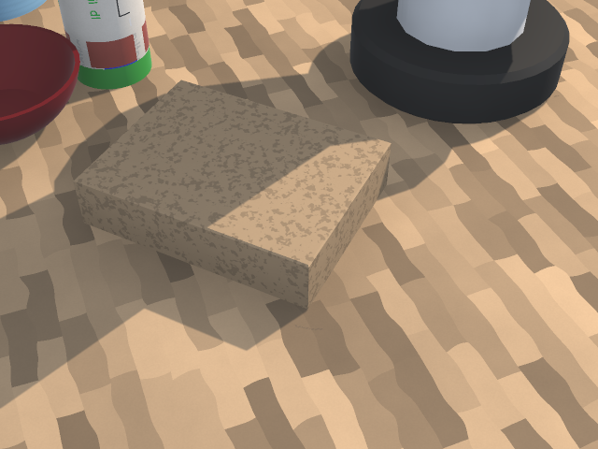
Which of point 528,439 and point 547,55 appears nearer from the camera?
point 528,439

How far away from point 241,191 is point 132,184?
5.5 cm

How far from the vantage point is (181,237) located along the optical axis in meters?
0.387

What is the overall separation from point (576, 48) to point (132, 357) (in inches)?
14.69

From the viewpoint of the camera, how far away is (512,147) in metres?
0.468

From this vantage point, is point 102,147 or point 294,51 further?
point 294,51

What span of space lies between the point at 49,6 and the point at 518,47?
337mm

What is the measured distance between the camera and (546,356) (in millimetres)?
359

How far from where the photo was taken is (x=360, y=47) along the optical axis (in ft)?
1.620

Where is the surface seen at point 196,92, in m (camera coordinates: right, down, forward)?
(-0.058, -0.075, 0.453)

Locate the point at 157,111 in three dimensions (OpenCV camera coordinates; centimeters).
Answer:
(-7.8, -6.2, 43.9)

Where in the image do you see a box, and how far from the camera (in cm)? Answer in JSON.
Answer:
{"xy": [237, 189], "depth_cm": 39.3}

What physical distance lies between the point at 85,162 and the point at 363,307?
18.7cm

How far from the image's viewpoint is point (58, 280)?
39.1cm

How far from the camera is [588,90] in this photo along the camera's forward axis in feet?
1.672

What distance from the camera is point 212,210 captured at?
15.05 inches

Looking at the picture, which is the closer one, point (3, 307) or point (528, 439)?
point (528, 439)

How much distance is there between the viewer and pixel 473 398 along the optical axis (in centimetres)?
34.3
